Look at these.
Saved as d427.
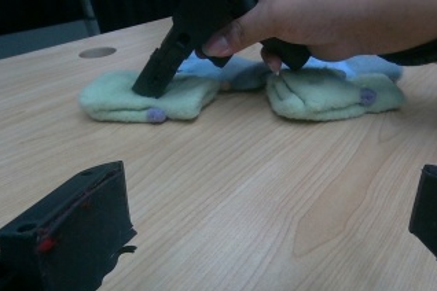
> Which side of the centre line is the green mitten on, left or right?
right
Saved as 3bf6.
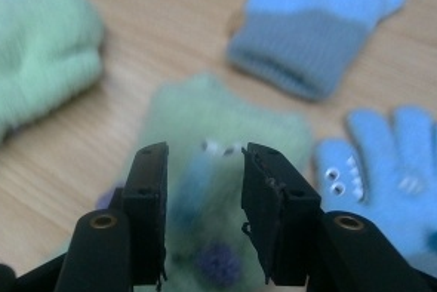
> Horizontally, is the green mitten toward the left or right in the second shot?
left
